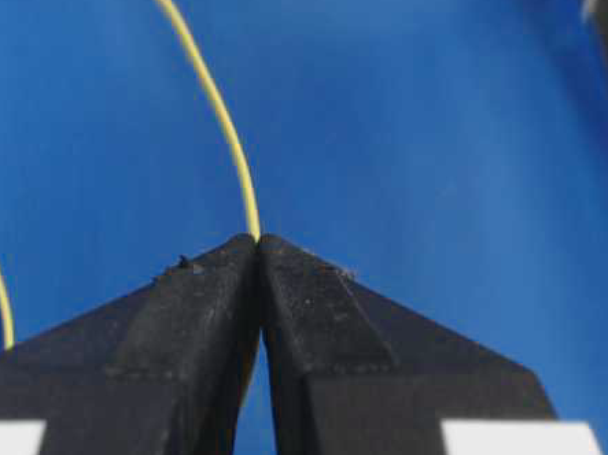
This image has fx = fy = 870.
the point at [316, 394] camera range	7.5 cm
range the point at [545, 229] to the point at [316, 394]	26.4 cm
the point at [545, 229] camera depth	32.5 cm
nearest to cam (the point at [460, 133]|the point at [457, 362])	the point at [457, 362]
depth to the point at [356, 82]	31.8 cm
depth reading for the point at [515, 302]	31.0 cm
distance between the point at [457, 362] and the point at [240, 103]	22.7 cm
